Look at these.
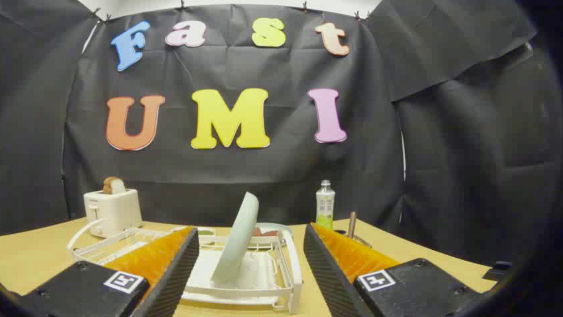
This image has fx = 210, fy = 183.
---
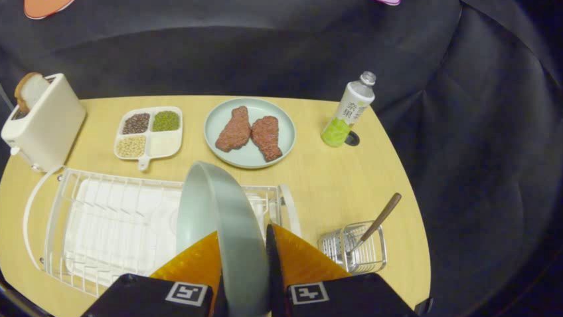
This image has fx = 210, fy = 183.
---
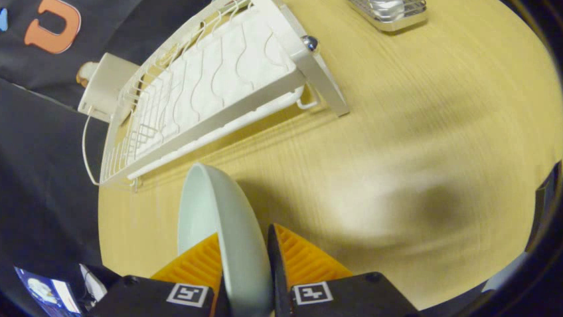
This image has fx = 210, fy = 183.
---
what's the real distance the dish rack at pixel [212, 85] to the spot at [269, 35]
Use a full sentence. From the dish rack at pixel [212, 85] to the spot at [269, 35] it is 11.0 cm.
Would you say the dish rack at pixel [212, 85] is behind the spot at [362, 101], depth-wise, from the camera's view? Yes.
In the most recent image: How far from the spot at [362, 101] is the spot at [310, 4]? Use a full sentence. Measured point to point, the spot at [310, 4] and the spot at [362, 101] are 20.5 cm apart.
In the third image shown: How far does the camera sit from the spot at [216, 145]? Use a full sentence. The camera's distance to the spot at [216, 145] comes out to 23.1 cm.
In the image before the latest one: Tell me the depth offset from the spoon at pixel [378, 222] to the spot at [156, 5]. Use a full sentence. The distance from the camera to the spot at [156, 5] exceeds that to the spoon at pixel [378, 222] by 5.5 cm.
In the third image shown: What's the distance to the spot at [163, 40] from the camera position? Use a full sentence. The camera is separated from the spot at [163, 40] by 58.2 cm.
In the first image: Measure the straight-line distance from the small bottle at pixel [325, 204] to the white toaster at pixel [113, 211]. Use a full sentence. The direct distance between the small bottle at pixel [325, 204] and the white toaster at pixel [113, 211] works out to 63.5 cm.
